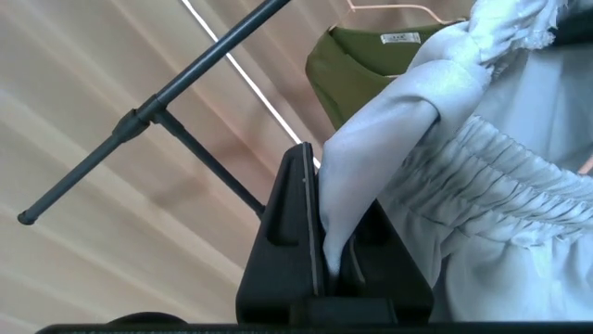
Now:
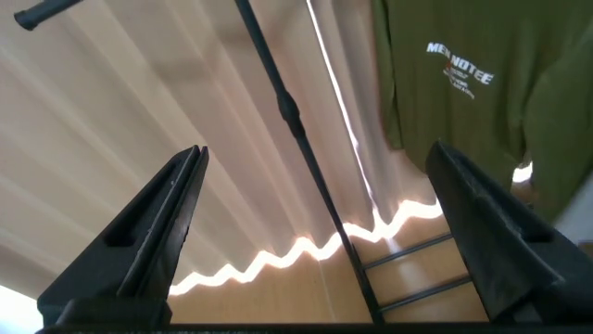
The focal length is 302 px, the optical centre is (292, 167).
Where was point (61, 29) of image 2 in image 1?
[71, 190]
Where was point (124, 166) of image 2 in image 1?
[148, 286]
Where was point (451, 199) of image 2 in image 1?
on the gripper
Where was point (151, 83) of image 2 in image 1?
[154, 211]
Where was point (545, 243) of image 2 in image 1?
on the gripper
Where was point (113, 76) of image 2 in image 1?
[121, 214]
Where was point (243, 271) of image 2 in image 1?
out of view
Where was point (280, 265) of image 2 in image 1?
out of view
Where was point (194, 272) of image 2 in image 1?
out of view
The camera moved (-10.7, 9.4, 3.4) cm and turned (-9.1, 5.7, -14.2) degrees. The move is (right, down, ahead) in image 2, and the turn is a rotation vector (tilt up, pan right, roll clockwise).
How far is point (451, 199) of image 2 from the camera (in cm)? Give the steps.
Match in image 1: it moves with the camera, so can't triangulate
Estimated depth: about 15.6 cm
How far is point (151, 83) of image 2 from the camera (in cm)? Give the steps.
Match in image 1: (154, 211)
Lens distortion: small
Corrected for the turn = (154, 211) rotated by (9.1, -5.7, 14.2) degrees = (115, 123)
Shift in y = 123 - 83 = 40 px
Pixels from centre = 123 - 167 = -44 px
Depth = (focal length * move down - pixels from centre * move ahead) / shift = (302 * 9.4 - (-44) * 3.4) / 40 = (2838.8 - (-149.6)) / 40 = 2988.4 / 40 = 74.7 cm
